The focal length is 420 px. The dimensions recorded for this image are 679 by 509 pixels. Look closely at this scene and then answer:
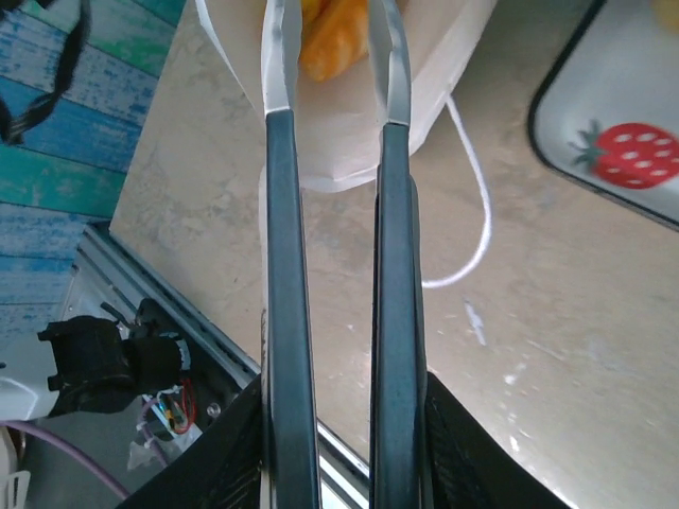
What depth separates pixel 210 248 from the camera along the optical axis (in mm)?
487

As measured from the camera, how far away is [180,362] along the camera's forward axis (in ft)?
1.529

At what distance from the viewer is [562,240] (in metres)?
0.284

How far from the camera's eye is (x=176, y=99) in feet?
1.817

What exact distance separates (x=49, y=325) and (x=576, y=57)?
0.482 meters

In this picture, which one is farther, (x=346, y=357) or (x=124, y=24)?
(x=124, y=24)

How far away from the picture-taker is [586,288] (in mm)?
274

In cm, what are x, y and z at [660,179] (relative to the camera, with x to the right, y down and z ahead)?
(19.8, -4.5, 25.4)

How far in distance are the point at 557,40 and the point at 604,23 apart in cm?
3.0

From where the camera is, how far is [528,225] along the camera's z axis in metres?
0.297

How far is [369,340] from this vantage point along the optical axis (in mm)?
359

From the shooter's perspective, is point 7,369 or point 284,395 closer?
point 284,395

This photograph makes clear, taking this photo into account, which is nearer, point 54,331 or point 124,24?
point 54,331

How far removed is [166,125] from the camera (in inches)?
22.13

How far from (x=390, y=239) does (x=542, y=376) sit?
249 millimetres

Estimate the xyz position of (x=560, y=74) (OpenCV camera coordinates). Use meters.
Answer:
(0.151, -0.121, 0.281)

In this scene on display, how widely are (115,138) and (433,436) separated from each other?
0.702 m
